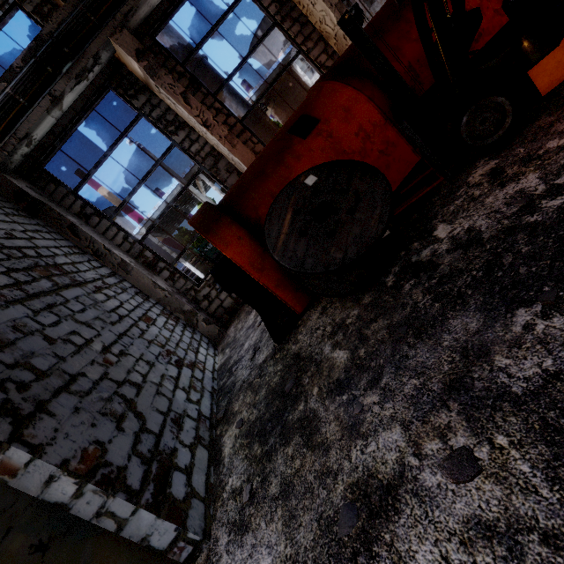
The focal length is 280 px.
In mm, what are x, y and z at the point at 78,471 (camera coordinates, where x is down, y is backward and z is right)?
(1636, -2430, -1750)

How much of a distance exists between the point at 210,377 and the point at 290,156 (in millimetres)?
4489

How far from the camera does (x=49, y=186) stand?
7383mm

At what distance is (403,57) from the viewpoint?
4.39m

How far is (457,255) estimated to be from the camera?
262cm

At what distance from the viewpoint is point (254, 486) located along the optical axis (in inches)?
110

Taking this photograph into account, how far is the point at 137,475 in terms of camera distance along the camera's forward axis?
279 cm

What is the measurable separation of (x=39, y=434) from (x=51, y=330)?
171 centimetres

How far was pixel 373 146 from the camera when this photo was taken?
4.46 m

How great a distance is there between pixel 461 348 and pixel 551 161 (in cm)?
191

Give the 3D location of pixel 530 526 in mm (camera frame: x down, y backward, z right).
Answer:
(1010, -1165, 1025)

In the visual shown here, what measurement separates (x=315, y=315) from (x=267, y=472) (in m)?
2.07

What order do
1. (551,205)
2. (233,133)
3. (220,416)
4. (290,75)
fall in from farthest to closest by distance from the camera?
1. (290,75)
2. (233,133)
3. (220,416)
4. (551,205)

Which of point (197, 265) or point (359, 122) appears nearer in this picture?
point (359, 122)

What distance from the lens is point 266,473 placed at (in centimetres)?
279

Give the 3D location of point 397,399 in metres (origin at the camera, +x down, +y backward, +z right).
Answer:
(0.87, -2.08, 0.85)

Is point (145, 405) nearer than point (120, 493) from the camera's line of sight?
No

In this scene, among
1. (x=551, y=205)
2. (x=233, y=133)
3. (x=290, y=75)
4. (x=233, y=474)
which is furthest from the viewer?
(x=290, y=75)

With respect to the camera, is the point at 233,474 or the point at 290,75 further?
the point at 290,75

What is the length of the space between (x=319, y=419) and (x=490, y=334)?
5.44 feet

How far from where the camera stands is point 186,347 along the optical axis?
630cm

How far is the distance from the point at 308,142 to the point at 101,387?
4.44m

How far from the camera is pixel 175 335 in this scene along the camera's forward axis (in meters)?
6.48
